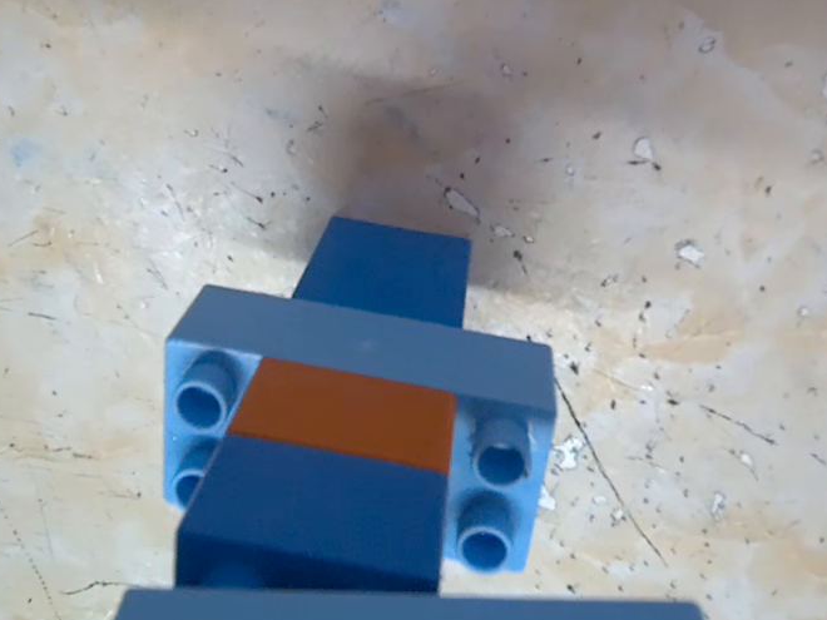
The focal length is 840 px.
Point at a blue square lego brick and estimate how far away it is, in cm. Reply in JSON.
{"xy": [302, 521], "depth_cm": 10.5}
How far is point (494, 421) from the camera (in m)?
0.13
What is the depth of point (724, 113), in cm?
16.8
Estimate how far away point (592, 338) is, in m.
0.19
